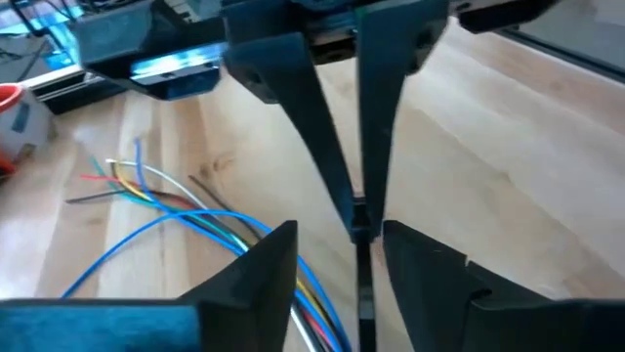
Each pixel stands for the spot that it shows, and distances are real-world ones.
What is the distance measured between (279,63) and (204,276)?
142mm

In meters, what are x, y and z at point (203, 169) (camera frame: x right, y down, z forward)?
(-0.093, -0.008, 0.263)

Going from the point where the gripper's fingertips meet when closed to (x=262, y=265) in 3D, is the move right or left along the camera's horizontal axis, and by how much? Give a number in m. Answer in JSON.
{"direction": "left", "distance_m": 0.022}

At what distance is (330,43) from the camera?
0.12 m

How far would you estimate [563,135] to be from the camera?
0.22 metres

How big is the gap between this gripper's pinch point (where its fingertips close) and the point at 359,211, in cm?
1.3

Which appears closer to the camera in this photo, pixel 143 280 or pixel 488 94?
pixel 143 280

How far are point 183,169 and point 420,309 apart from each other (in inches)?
9.41

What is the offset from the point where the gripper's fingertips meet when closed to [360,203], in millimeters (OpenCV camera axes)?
(7, -10, 8)

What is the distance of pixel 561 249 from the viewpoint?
163mm

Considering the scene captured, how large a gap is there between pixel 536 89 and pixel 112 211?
355 millimetres

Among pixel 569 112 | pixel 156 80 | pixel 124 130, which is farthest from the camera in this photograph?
pixel 124 130

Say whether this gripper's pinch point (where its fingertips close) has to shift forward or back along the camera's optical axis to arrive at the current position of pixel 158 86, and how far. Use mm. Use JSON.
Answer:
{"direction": "forward", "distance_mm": 28}

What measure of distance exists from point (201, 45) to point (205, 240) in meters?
0.13

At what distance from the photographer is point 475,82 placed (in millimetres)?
277

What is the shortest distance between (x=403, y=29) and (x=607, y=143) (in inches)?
7.69

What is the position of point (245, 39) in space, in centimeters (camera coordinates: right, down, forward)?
(-2.3, -4.7, 10.7)

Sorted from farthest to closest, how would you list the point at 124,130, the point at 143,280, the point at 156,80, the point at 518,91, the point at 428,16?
the point at 124,130 > the point at 518,91 > the point at 143,280 > the point at 156,80 > the point at 428,16

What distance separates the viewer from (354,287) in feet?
0.56

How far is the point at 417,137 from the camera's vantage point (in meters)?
0.24

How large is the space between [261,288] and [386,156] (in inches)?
2.79

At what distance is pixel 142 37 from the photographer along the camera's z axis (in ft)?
0.36

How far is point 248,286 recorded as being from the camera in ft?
0.20

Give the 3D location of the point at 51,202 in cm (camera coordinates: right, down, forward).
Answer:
(-22.9, 2.0, 27.2)

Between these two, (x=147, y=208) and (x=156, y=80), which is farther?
(x=147, y=208)

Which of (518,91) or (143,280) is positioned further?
(518,91)

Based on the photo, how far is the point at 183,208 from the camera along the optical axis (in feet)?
0.77
